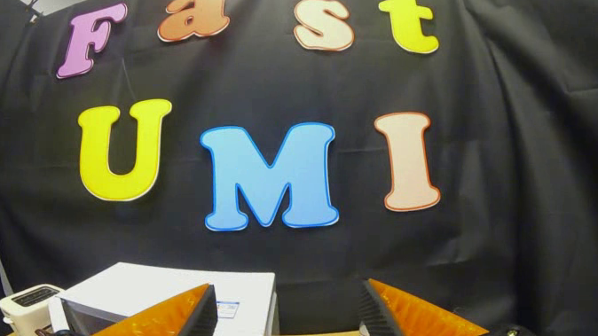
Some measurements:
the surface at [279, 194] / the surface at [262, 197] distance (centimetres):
4
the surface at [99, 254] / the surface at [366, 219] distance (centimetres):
76
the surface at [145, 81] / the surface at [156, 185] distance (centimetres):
34
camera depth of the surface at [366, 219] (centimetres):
71
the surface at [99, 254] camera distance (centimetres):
63
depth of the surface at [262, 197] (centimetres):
69
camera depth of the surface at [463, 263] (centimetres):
68
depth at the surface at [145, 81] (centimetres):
68
